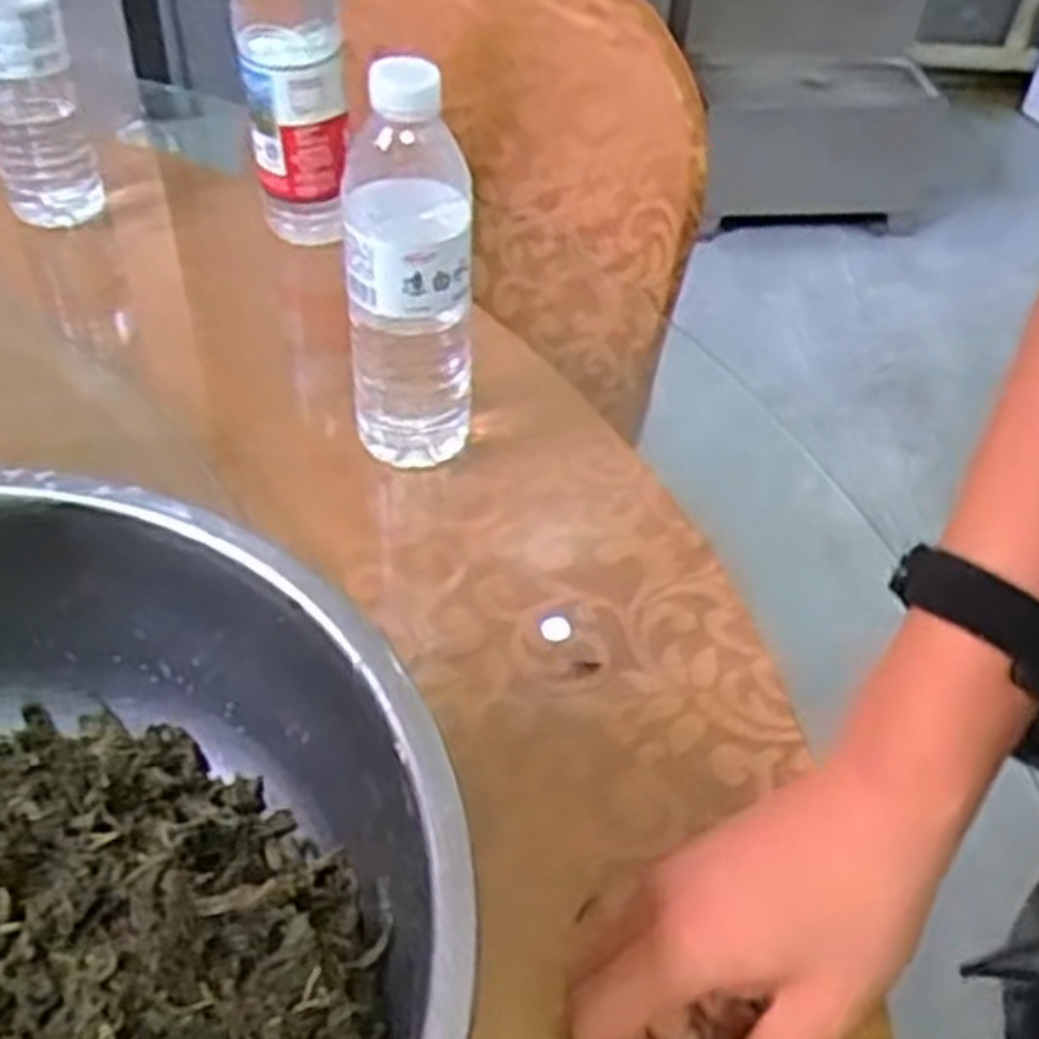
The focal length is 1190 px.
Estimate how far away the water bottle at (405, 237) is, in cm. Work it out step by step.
Endpoints: (405, 55), (405, 469)
Physical size ≈ 21.0 cm
Size in the image = 469 - 55 = 414 px
Depth = focal length · physical size / size in the image = 1190 · 21.0 / 414 = 60.4 cm
